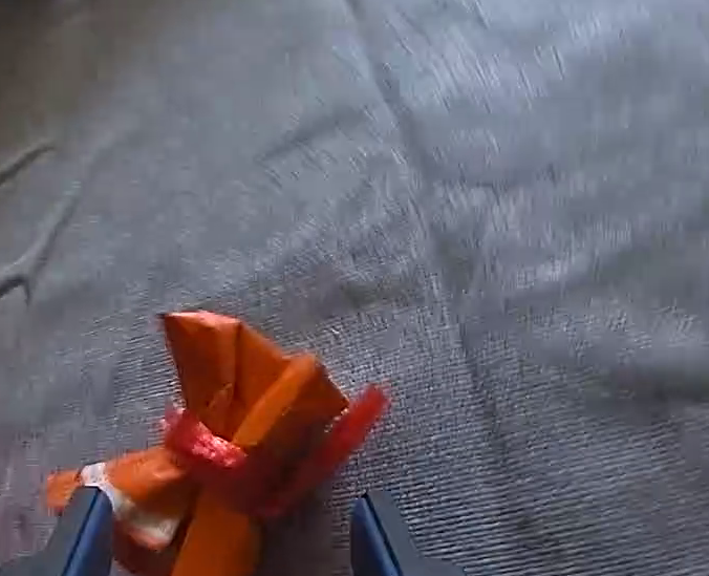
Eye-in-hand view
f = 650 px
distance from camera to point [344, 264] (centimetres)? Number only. 16.7
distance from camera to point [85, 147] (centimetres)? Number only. 24.9
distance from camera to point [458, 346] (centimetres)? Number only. 14.5
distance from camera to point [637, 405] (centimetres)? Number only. 12.2
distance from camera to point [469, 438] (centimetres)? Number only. 13.5
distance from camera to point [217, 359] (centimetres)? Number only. 13.3
